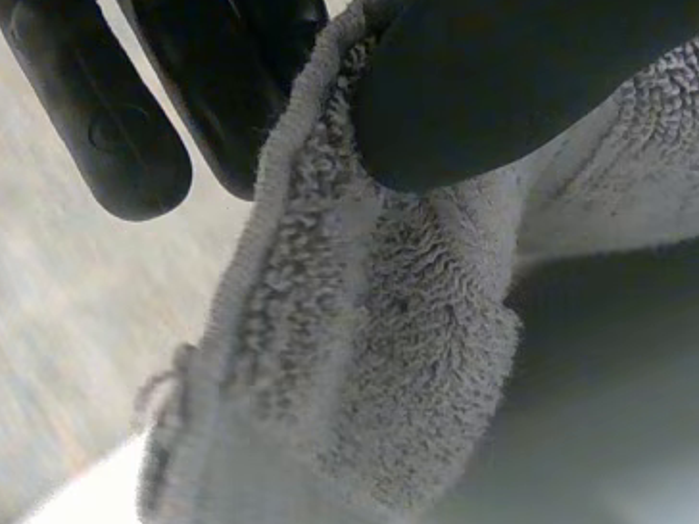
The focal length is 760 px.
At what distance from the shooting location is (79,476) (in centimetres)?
58.7

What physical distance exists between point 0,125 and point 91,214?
0.293 ft

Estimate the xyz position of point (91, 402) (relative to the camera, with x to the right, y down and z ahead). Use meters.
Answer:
(-0.197, 0.106, 0.581)

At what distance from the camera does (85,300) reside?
567 mm

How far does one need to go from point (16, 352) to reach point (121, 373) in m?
0.079

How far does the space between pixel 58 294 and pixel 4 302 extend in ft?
0.128

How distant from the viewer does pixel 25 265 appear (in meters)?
0.556

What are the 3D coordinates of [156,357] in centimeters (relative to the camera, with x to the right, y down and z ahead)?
(-14.8, 7.3, 58.3)

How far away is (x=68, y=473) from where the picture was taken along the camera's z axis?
1.923 ft

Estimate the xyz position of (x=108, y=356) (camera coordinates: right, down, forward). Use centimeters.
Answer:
(-18.3, 7.1, 57.7)

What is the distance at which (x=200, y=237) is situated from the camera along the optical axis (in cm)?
57.2

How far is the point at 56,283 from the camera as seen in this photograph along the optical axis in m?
0.562

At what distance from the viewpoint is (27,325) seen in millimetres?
564

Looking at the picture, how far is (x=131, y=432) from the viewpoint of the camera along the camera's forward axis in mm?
589

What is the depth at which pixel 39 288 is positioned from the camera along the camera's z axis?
0.560 meters
